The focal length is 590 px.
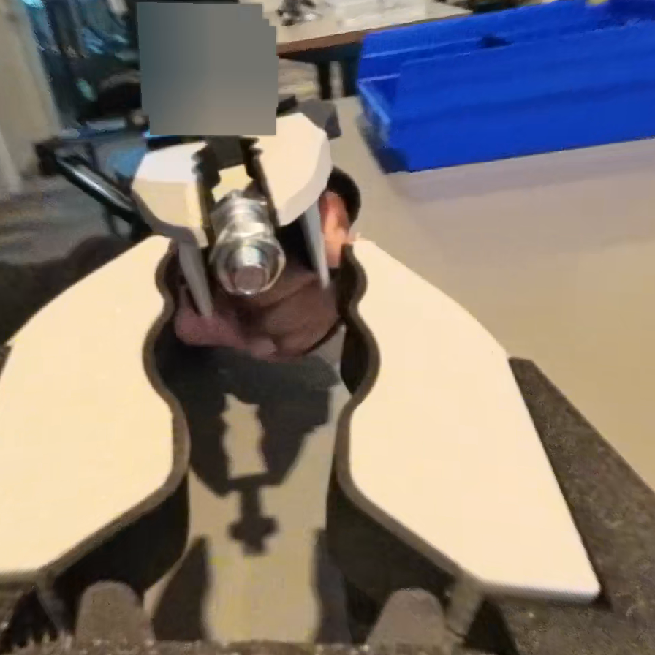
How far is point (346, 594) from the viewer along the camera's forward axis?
0.713ft

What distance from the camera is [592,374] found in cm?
30.4

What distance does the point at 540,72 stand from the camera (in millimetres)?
509

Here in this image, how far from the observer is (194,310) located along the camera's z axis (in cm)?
27.4

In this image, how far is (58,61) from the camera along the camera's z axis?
13.494ft

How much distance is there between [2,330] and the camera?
340mm
